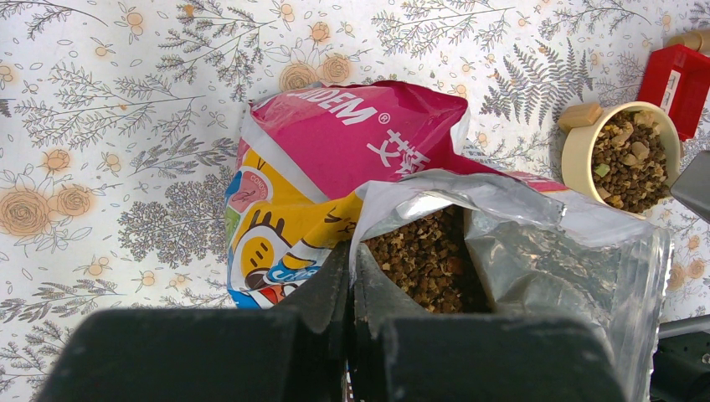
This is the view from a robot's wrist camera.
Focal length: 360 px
Depth reading at the spot at x=285, y=86? Give it in mm.
Answer:
~362 mm
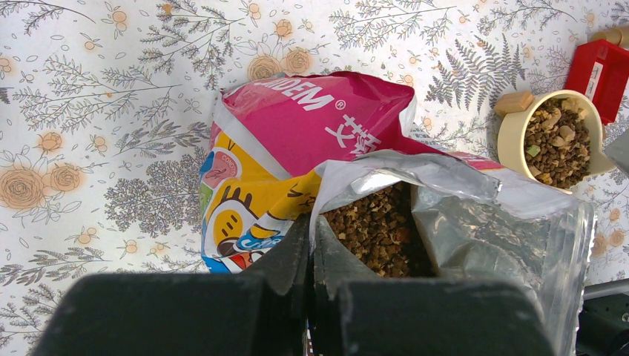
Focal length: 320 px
Depth reading at the spot at x=98, y=209? Give it in mm.
Answer:
~341 mm
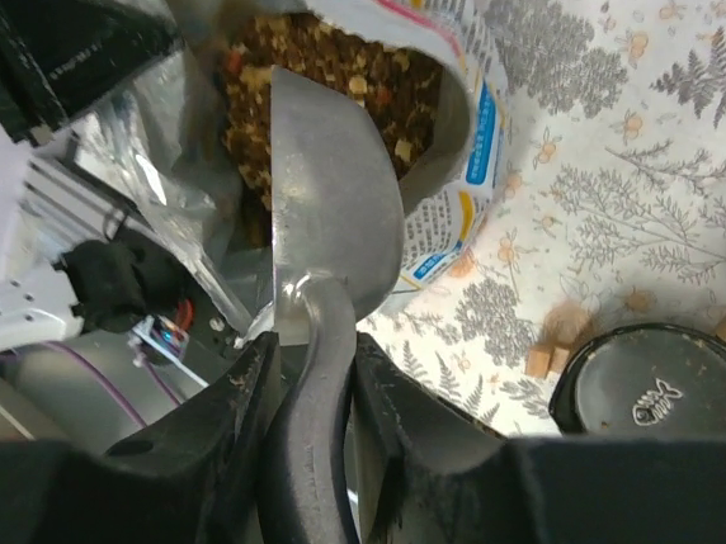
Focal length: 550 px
Depth reading at the spot at x=62, y=108? Give it in mm.
Answer:
~249 mm
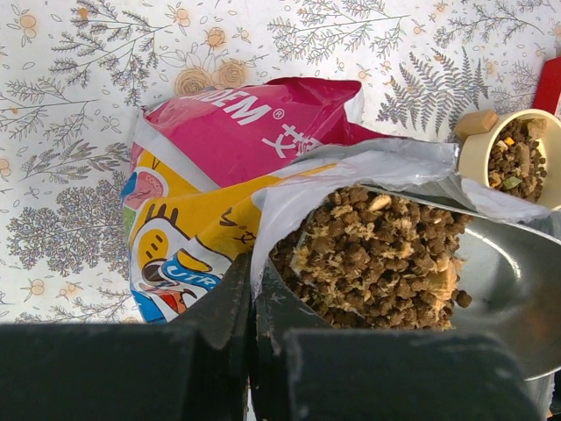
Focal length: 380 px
Depth reading at the spot at x=375, y=198? Give it in mm.
Answer:
~167 mm
